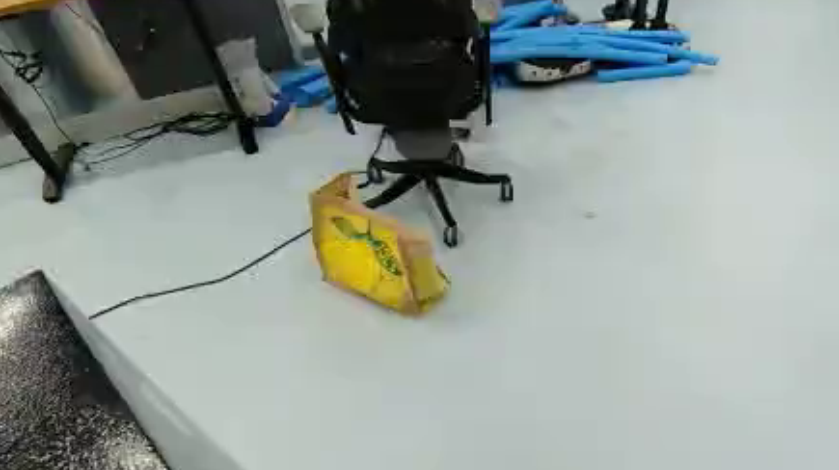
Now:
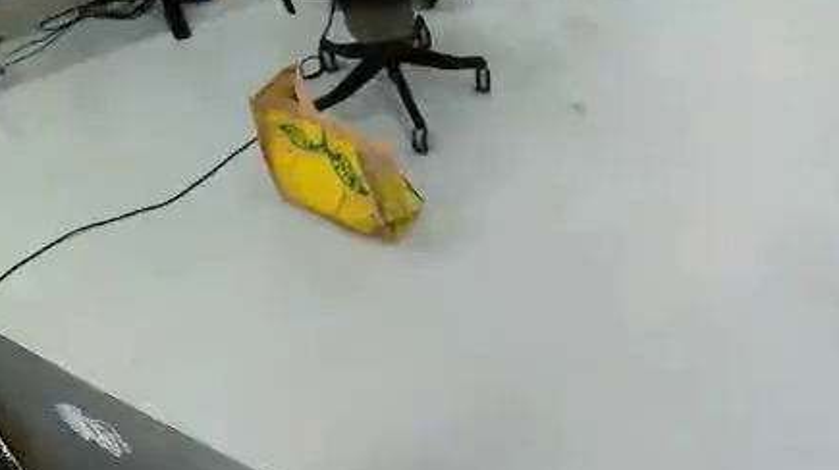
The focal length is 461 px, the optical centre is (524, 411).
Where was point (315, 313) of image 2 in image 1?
[344, 375]
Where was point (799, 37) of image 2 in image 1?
[780, 165]
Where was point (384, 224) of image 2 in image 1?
[415, 301]
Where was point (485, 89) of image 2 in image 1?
[508, 199]
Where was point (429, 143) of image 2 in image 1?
[458, 239]
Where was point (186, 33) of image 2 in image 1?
[254, 149]
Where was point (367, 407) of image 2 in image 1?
[385, 462]
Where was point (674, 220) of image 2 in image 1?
[677, 306]
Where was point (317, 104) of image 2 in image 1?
[365, 204]
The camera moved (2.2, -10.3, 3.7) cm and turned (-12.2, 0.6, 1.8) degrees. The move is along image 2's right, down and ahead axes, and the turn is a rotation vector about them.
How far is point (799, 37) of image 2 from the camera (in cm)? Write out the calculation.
In image 1: (780, 165)
Lens distortion: too large to triangulate
Depth by eye ≈ 179.2 cm
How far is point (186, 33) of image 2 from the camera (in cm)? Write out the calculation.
In image 1: (254, 149)
Lens distortion: too large to triangulate
Depth by eye ≈ 184.7 cm
